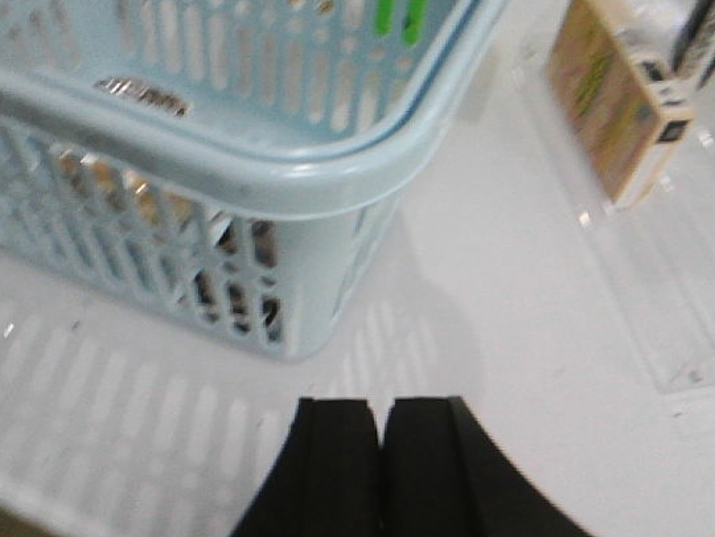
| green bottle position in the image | not visible |
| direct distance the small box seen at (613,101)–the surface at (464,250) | 148 millimetres |
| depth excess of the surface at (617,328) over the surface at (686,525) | 73 millimetres |
